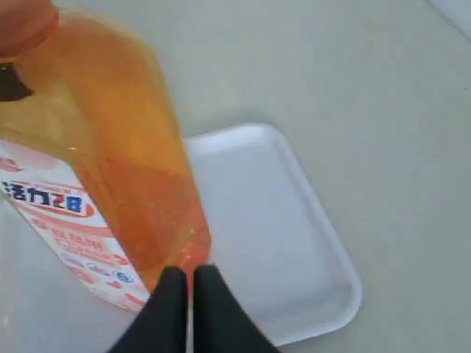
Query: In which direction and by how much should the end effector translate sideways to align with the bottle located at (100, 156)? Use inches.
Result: Maybe 1.4 in left.
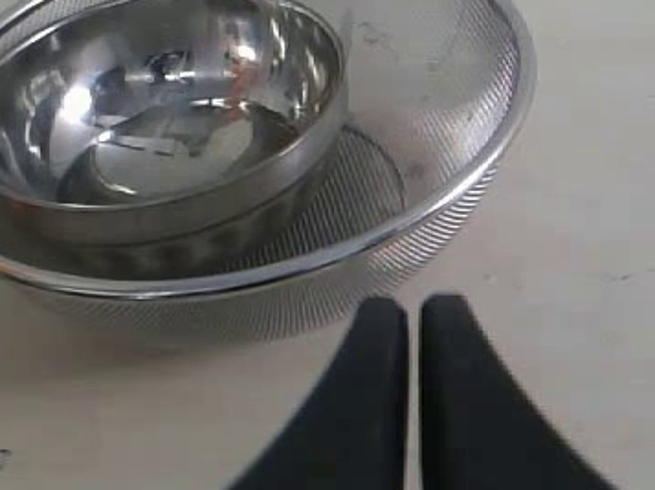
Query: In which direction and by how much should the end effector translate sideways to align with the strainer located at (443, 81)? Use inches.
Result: Maybe 0.4 in right.
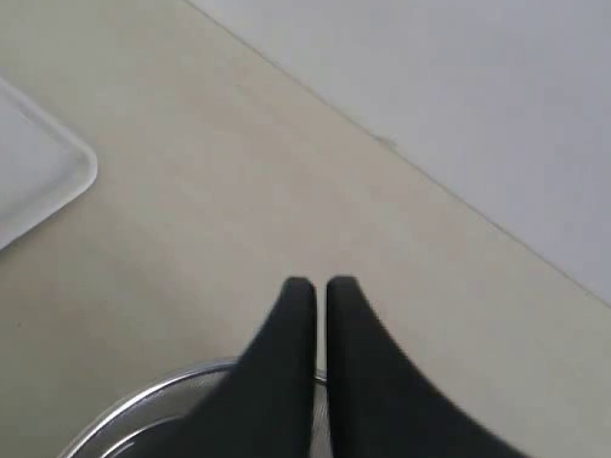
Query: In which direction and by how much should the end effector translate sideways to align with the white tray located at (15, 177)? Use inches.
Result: Maybe 8.0 in left.
